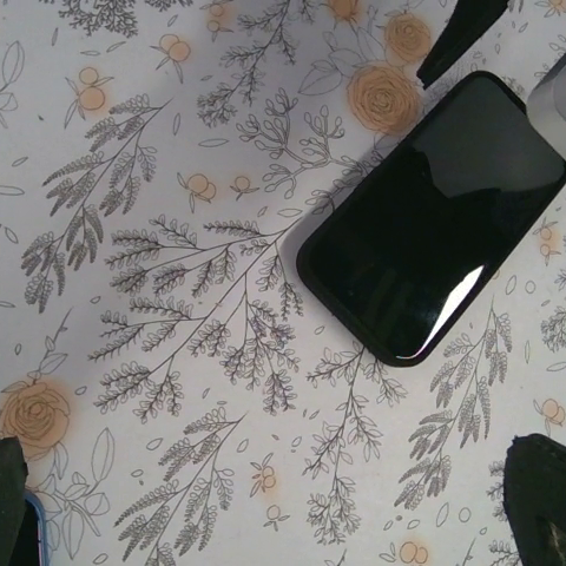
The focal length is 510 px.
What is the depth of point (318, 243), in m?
0.23
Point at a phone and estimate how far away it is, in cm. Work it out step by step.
Position in the image: (399, 260)
Edge pixels: (381, 164), (494, 270)
Size in the image = √((494 − 381)² + (270 − 164)²) = 155 px
Actual size ≈ 7.5 cm
Depth = focal length × actual size / size in the image = 510 × 7.5 / 155 = 24.7 cm
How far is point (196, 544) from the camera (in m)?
0.21
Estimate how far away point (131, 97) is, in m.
0.23
